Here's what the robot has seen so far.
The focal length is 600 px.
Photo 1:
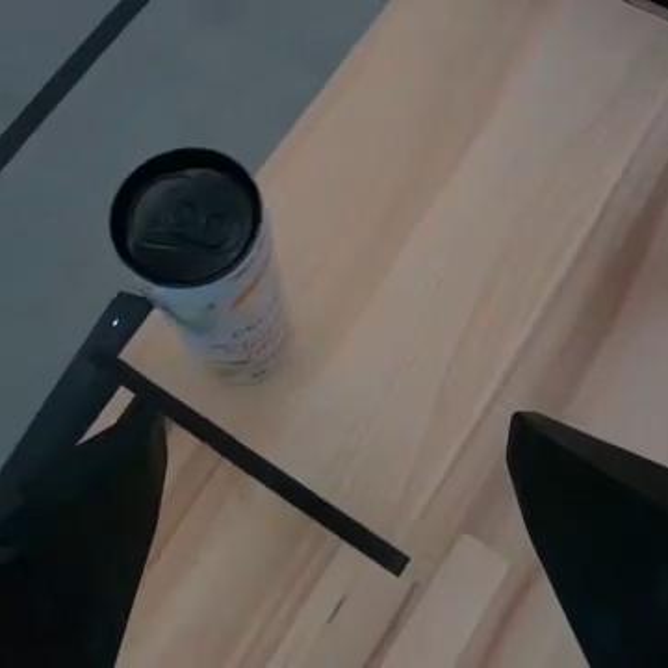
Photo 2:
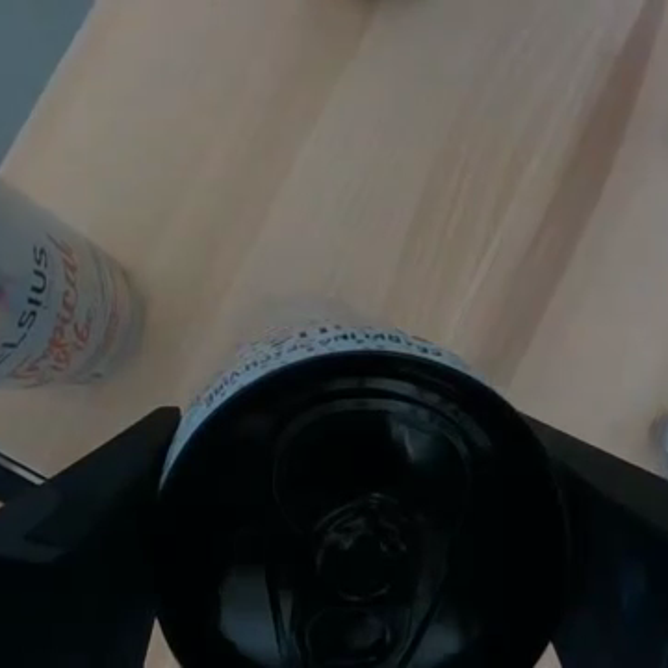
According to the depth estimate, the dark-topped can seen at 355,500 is 77 mm from the camera.
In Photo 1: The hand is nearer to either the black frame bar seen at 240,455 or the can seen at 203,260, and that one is the can.
